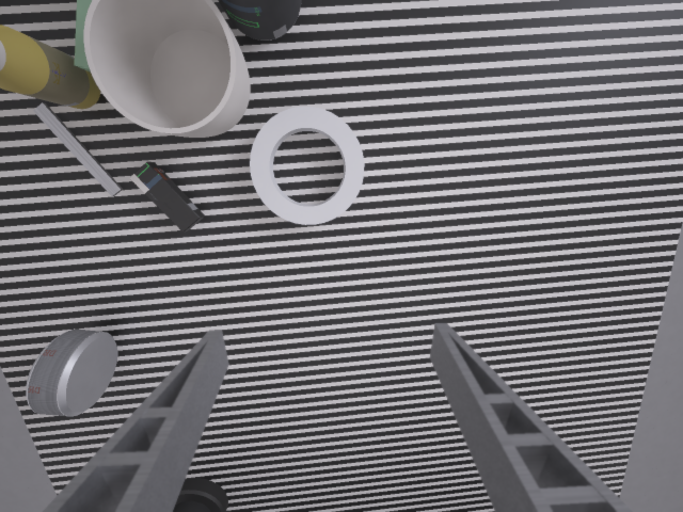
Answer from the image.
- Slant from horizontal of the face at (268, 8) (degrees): 90
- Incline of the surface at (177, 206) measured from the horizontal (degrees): 1
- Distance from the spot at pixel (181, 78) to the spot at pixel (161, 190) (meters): 0.110
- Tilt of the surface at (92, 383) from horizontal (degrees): 90
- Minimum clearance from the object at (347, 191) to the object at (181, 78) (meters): 0.023
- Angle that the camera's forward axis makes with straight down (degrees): 16
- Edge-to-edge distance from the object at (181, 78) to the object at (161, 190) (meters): 0.040
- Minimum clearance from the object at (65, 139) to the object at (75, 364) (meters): 0.148
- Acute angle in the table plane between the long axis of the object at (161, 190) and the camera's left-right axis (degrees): 51
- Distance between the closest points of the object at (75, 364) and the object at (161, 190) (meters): 0.145
